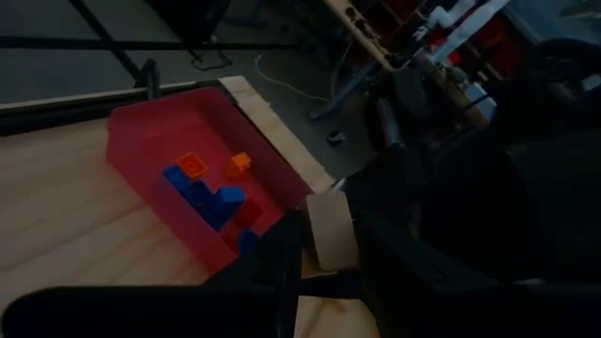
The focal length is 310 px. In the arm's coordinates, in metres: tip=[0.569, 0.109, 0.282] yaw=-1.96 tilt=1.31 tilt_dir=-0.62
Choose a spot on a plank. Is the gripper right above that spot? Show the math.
Plank: pixel (328, 221)
Spot straight below the gripper: below the picture
Gap right in the picture ≈ -0.008 m
Gap up in the picture ≈ -0.007 m, ignoring height (the point only appears above the landing spot because of the viewpoint)
Picture right, in the arm's axes = (cos(yaw), sin(yaw)) = (cos(-1.96), sin(-1.96)) = (-0.379, -0.925)
Picture up, in the arm's axes = (-sin(yaw), cos(yaw)) = (0.925, -0.379)
Move = gap right × picture right + gap up × picture up = -0.008 × (-0.379, -0.925) + (-0.007) × (0.925, -0.379) = (-0.003, 0.010) m
New position = tip + move = (0.569, 0.109) + (-0.003, 0.010) = (0.566, 0.119) m
Length of the move = √((-0.003)² + 0.010²) = 0.010 m
Lined up (within 0.02 m)? 0.010 < 0.02, so yes
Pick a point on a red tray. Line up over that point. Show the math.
Red tray: pixel (167, 136)
Spot straight below the gripper: below the picture
Gap right in the picture ≈ -0.060 m
Gap up in the picture ≈ 0.302 m
Picture right, in the arm's axes = (cos(yaw), sin(yaw)) = (cos(-1.96), sin(-1.96)) = (-0.379, -0.925)
Picture up, in the arm's axes = (-sin(yaw), cos(yaw)) = (0.925, -0.379)
Move = gap right × picture right + gap up × picture up = -0.060 × (-0.379, -0.925) + 0.302 × (0.925, -0.379) = (0.302, -0.059) m
New position = tip + move = (0.569, 0.109) + (0.302, -0.059) = (0.871, 0.050) m
Length of the move = √(0.302² + (-0.059)²) = 0.308 m
Lined up before the move (within 0.02 m)? 0.308 ≥ 0.02, so no
